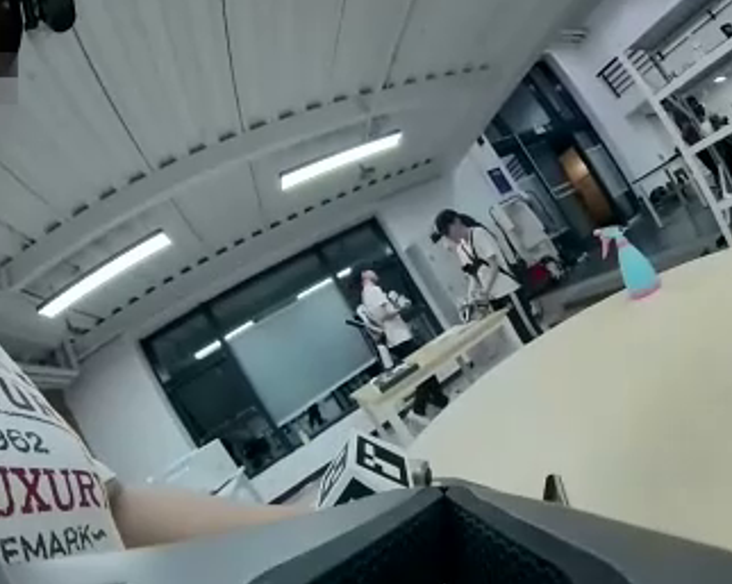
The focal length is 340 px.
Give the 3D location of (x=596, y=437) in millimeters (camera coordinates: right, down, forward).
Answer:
(301, 198, 367)

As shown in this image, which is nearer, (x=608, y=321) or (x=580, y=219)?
(x=608, y=321)

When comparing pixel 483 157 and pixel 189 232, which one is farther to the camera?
pixel 483 157

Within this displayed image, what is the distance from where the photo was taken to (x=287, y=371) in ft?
14.337

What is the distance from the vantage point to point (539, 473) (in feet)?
1.259

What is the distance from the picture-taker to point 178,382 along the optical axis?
13.720 ft

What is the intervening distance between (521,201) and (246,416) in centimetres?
467.5

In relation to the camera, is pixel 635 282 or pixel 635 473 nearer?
pixel 635 473

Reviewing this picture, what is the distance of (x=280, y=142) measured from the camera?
2.697 m

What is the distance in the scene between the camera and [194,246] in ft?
12.417

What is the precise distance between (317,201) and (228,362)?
2.296m

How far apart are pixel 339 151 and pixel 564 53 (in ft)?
16.753

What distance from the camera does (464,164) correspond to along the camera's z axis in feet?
16.119

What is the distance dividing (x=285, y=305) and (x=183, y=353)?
1441mm

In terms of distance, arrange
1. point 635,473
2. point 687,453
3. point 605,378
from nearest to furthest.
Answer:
1. point 687,453
2. point 635,473
3. point 605,378

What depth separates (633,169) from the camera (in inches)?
176.74

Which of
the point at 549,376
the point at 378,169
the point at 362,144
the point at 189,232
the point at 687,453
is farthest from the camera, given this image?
the point at 378,169

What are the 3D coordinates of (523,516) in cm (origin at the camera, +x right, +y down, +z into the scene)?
(3.8, 5.9, 7.2)

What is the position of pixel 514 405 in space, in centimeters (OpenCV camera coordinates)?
(30.0, 23.7, 63.7)

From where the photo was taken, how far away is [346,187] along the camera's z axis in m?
4.379

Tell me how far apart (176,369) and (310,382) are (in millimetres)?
1721

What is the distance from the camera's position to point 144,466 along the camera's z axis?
3732 millimetres

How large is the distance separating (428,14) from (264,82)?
1315 mm
